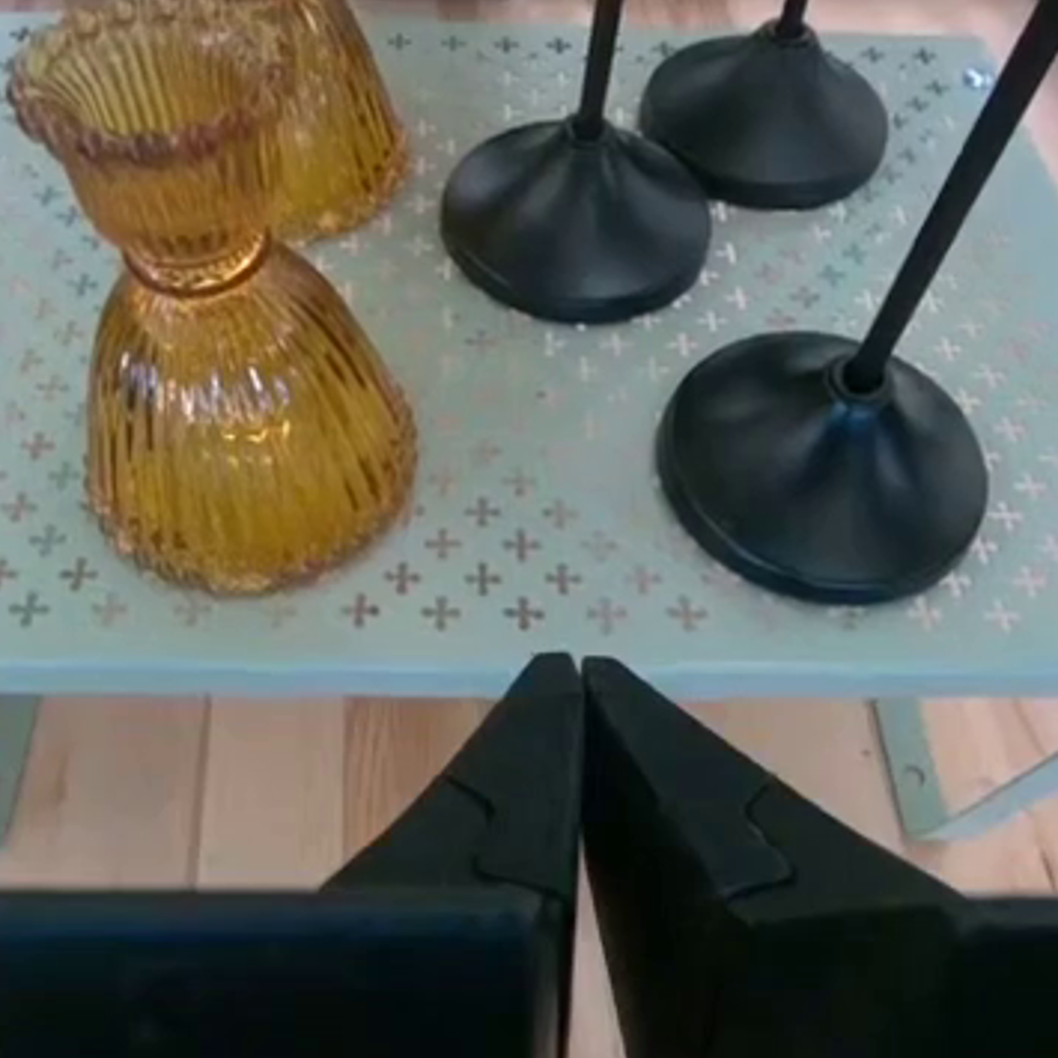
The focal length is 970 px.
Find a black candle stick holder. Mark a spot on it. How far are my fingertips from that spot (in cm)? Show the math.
Where the fingertips would meet: pixel (587, 697), depth ≈ 10.9 cm
Black candle stick holder: pixel (576, 216), depth ≈ 21.7 cm
Ahead = object depth − fingertip depth = 21.7 − 10.9 = 10.8 cm
Right of the fingertips ≈ 0.8 cm
Down from the fingertips ≈ -8.9 cm
Straight-line distance = √(ahead² + right² + down²) = √(10.8² + 0.8² + (-8.9)²) = 14.0 cm
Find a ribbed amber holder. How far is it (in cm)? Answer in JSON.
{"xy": [251, 418], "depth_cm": 17.0}
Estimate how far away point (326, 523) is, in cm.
18.3
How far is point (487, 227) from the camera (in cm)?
22.6
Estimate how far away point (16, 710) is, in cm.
31.2
